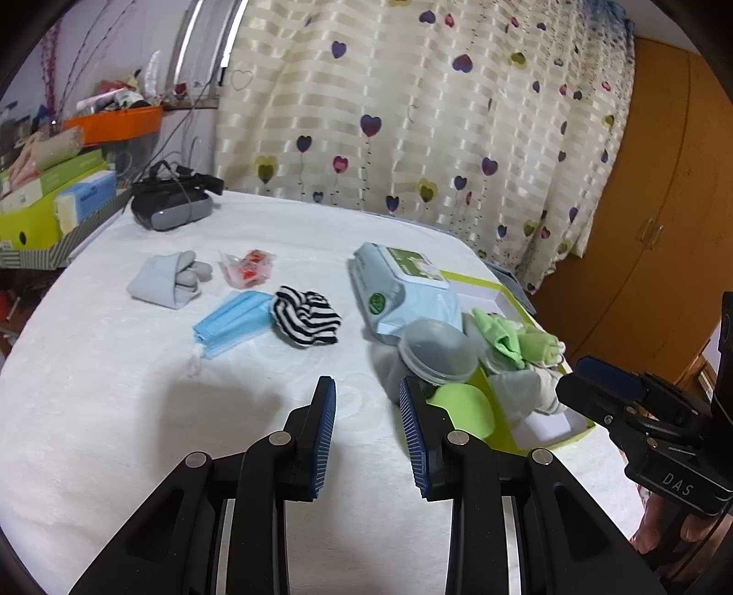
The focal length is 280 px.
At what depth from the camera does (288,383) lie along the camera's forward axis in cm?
22.9

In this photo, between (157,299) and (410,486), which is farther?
(157,299)

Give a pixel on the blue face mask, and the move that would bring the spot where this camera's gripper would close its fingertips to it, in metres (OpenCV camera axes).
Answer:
(232, 321), offset (-0.115, -0.026, 0.094)

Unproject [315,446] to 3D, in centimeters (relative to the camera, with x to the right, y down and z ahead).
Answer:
(-1.5, 4.1, 7.7)

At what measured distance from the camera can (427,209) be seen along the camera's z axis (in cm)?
83.7

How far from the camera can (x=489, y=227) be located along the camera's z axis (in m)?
0.93

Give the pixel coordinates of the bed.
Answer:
[114, 411]

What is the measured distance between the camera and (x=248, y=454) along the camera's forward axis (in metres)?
0.07

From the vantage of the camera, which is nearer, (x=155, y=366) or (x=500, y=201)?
(x=155, y=366)

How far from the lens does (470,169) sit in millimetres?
745

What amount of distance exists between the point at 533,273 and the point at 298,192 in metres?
0.93

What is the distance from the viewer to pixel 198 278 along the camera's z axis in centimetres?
27.4

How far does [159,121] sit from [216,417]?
808 millimetres

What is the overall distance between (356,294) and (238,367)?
179 millimetres

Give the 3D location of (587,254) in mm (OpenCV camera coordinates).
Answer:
(879, -223, 848)

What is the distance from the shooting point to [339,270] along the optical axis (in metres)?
0.39

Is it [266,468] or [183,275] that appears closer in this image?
[266,468]

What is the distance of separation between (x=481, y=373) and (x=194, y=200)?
1.554 ft

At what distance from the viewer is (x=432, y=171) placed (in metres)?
0.75
